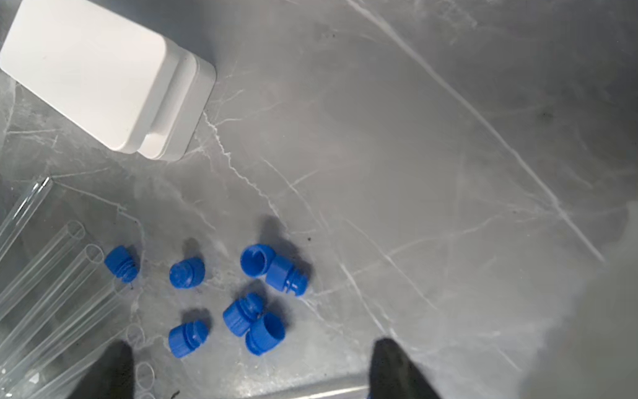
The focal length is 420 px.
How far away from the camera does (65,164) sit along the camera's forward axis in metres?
0.294

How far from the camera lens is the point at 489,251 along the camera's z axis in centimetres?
21.0

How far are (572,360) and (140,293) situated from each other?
0.225 meters

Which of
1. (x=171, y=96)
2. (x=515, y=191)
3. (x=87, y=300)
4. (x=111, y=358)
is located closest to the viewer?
(x=111, y=358)

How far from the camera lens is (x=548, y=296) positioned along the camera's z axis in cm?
20.4

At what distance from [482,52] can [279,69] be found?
10.4 cm

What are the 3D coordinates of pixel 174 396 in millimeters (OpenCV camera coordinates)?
(-89, 109, 259)

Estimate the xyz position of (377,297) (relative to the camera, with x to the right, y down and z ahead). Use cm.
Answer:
(2.6, 4.2, 22.4)

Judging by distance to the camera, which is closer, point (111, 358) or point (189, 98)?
point (111, 358)

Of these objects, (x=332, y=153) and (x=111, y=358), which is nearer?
(x=111, y=358)

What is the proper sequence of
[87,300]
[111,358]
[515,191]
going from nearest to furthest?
[111,358]
[515,191]
[87,300]

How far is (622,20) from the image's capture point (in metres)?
0.195

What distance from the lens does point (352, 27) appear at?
0.749ft

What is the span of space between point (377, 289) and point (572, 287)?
3.04 inches

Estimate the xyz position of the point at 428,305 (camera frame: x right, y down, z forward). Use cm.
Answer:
(4.7, 4.3, 21.7)

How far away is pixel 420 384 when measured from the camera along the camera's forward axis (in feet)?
0.297

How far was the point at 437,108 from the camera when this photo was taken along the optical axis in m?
0.216

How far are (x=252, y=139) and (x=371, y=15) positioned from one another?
93mm

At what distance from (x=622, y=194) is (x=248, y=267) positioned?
16.3 centimetres

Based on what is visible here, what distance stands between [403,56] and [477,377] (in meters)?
0.141

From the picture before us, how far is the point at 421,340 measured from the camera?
0.715 feet

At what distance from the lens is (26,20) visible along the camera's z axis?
0.237m
